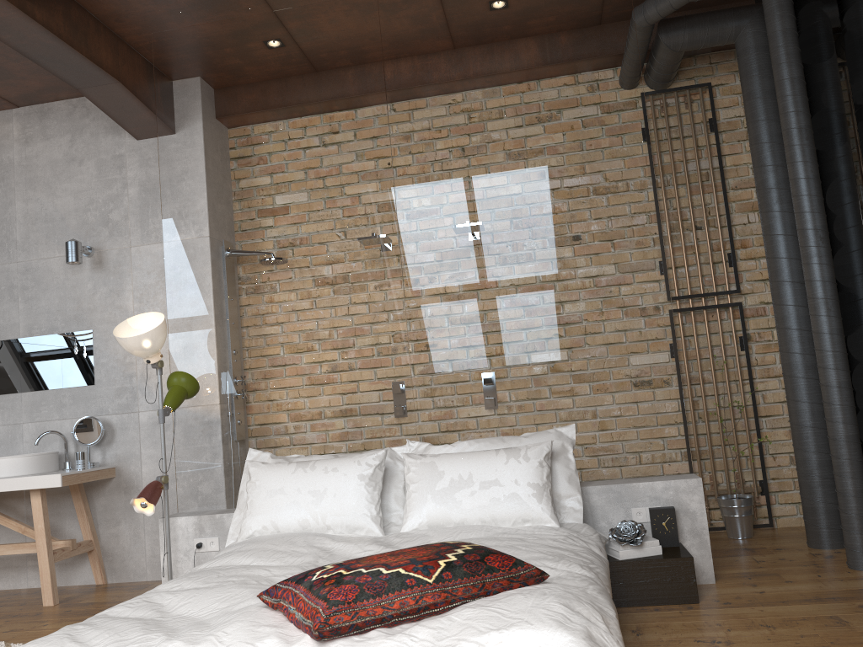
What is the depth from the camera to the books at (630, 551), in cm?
344.3
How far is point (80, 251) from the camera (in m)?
5.019
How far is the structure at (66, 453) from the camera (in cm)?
493.7
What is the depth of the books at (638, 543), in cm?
344.6
